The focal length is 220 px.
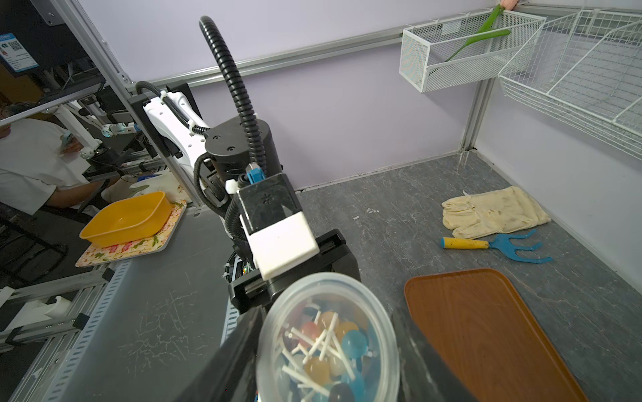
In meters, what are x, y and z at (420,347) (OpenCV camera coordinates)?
(0.031, 0.045, 0.071)

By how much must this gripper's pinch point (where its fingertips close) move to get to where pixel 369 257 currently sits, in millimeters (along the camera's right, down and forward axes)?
(119, 98, 483)

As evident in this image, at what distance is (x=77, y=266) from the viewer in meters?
0.69

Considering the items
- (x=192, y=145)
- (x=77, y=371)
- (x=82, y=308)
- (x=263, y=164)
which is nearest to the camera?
(x=263, y=164)

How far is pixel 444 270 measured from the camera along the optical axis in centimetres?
52.5

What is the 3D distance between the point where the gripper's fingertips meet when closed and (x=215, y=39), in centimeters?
17.3

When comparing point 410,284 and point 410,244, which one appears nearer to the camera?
point 410,284

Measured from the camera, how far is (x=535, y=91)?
440mm

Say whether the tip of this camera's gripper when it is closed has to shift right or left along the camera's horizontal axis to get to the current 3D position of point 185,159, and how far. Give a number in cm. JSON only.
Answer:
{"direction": "left", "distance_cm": 19.1}

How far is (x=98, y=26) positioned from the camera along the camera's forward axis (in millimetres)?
507

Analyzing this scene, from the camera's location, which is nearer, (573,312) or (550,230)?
(573,312)

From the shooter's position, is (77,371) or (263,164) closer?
(263,164)

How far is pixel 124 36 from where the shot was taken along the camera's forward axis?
52.5 cm

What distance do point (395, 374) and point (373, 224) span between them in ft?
1.91

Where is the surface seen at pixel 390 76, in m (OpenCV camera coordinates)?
(0.198, -0.326, 0.664)

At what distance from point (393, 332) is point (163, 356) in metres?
0.62

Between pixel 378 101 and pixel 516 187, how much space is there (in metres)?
0.46

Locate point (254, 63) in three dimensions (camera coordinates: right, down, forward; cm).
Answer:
(-17.6, -31.6, 57.9)

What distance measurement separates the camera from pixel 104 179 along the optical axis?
3.507 ft

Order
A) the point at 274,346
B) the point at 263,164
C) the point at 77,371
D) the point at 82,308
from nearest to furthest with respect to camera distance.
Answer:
1. the point at 274,346
2. the point at 263,164
3. the point at 77,371
4. the point at 82,308

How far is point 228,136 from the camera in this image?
208 mm

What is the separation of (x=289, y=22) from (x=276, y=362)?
0.66 meters

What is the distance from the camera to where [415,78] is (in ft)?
1.84

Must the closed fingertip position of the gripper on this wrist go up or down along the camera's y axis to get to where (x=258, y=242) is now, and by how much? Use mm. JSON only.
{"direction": "up", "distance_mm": 27}

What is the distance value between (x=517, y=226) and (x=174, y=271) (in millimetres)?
922

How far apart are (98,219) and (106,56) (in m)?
0.51

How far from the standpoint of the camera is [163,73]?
577 millimetres
